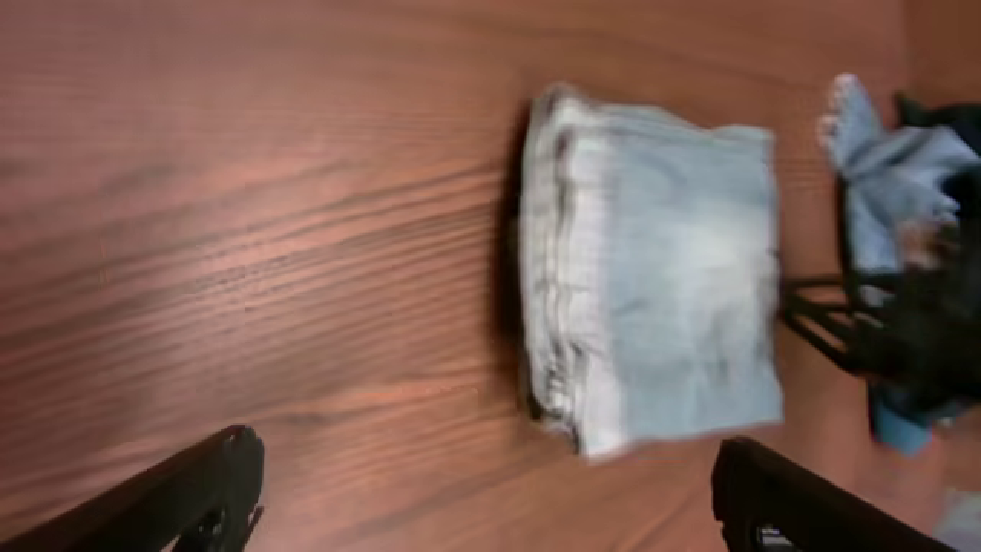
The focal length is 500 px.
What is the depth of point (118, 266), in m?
0.212
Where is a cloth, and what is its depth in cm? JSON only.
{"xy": [649, 244], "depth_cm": 34.3}
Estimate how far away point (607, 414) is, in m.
0.292
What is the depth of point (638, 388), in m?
0.318
